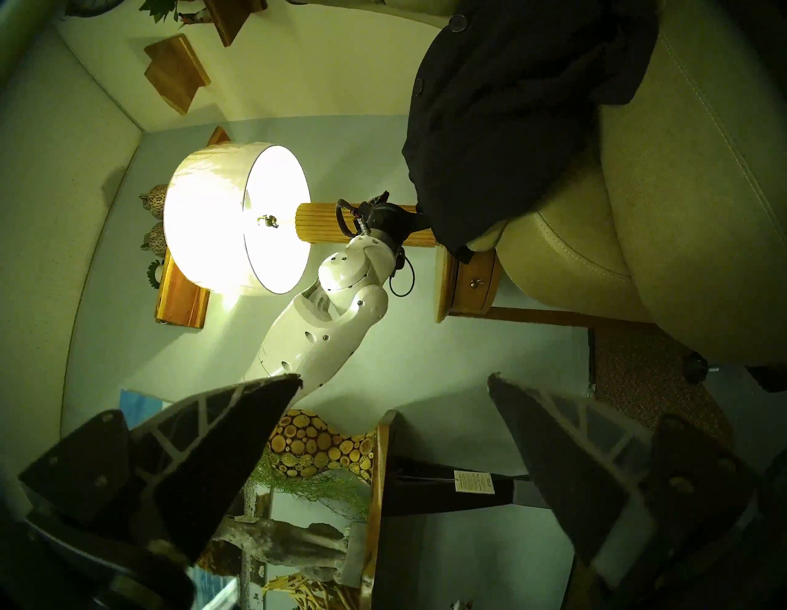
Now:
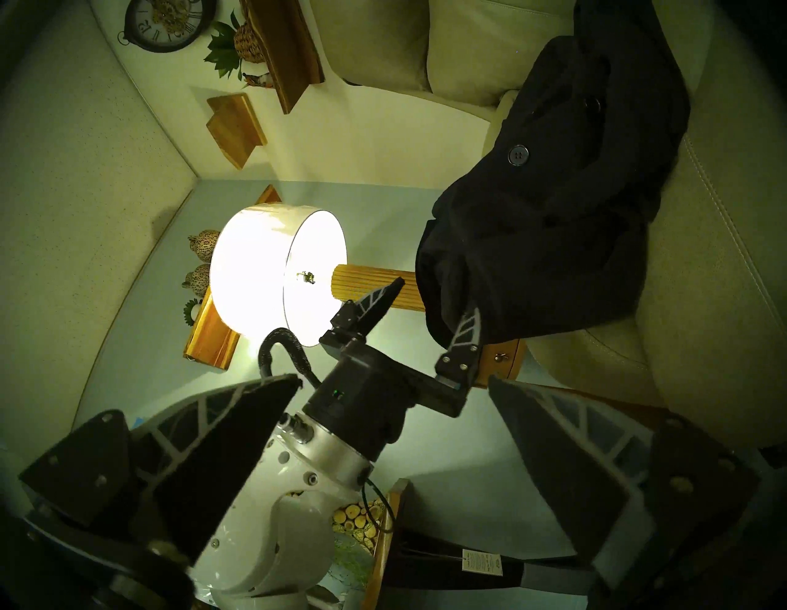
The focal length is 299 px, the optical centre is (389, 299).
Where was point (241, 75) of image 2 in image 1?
[177, 16]
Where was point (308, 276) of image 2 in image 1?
[270, 219]
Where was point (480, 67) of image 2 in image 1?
out of view
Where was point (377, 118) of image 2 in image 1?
[328, 40]
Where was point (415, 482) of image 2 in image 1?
[403, 412]
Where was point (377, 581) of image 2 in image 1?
[377, 512]
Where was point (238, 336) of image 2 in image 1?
[208, 292]
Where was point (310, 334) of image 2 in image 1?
[280, 281]
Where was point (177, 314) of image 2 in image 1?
[142, 279]
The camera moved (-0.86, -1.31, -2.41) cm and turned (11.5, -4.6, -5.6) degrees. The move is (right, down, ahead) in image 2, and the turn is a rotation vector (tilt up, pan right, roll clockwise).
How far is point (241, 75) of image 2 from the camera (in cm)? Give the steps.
Match in image 1: (177, 16)
Lens distortion: too large to triangulate
Depth by eye ≈ 107.8 cm
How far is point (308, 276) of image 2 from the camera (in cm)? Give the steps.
Match in image 1: (270, 219)
Lens distortion: small
With the camera's turn undone = (270, 219) rotated by (-11.5, 4.6, 5.6) degrees = (306, 273)
Shift in y = 273 - 276 = -3 px, too small to triangulate
Depth by eye ≈ 100.2 cm
